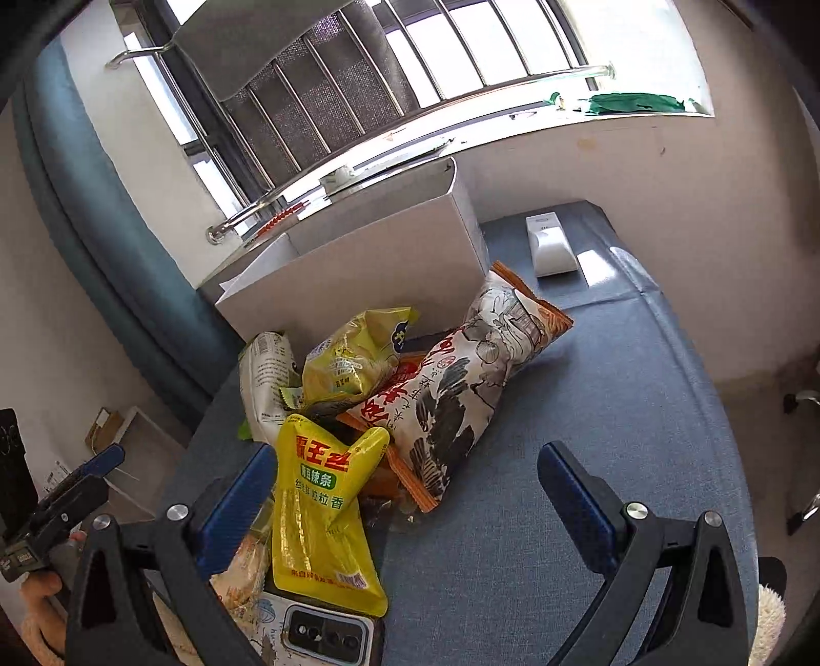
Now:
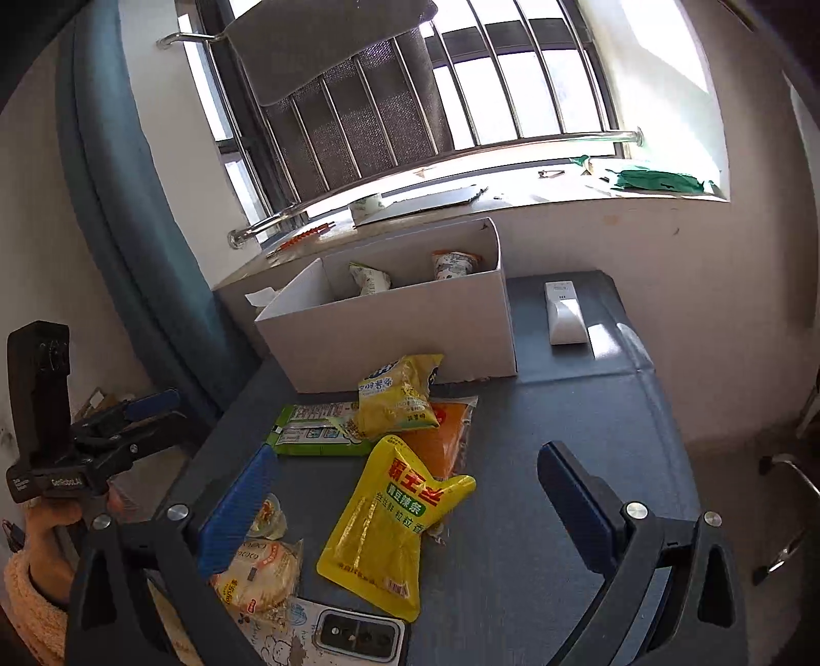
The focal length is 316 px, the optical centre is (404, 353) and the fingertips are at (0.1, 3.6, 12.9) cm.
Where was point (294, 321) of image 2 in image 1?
[249, 296]
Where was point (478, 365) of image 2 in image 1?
[453, 309]
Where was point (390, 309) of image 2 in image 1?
[340, 262]
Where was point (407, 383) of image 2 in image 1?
[343, 342]
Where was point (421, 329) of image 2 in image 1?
[385, 279]
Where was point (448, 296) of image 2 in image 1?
[403, 233]
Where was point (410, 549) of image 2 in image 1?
[350, 533]
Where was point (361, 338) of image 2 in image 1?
[318, 300]
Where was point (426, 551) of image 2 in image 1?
[395, 533]
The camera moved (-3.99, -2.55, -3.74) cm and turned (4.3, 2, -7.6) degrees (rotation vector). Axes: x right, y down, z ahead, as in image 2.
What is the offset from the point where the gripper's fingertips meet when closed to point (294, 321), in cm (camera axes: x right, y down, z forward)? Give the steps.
Same point in image 1: (249, 296)
Lens distortion: too large to triangulate
Depth ~ 33.2 cm
Right of the camera ~ -12.1 cm
Down from the camera ~ -3.5 cm
From the fingertips = (right, down, depth) - fingertips = (-12.1, -3.5, 33.2) - (0.1, 3.6, 12.9) = (-12.2, -7.1, 20.3) cm
Would the fingertips close on that exact spot? no
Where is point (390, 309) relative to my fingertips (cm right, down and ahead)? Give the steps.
Same point in image 1: (340, 262)
Lens distortion: small
With the camera's turn undone = (340, 262) rotated by (-4.3, -2, 7.6) degrees = (341, 278)
Shift in x = 341 - 390 = -49 px
Pixels from centre = 341 - 404 = -63 px
Depth = (focal length * move right - pixels from centre * move ahead) / shift = (316 * (-3.99) - (-63) * (-3.74)) / (-49) = (-1260.84 - 235.62) / (-49) = -1496.46 / (-49) = 30.5 cm
Right of the camera = (x - centre x) * depth / focal length = (390 - 404) * 30.5 / 316 = -1.4 cm
Down from the camera = (y - centre y) * depth / focal length = (309 - 353) * 30.5 / 316 = -4.2 cm
From the fingertips = (right, down, depth) - fingertips = (-1.4, -4.2, 30.5) - (0.1, 3.6, 12.9) = (-1.5, -7.8, 17.6) cm
Would the fingertips close on that exact spot? no
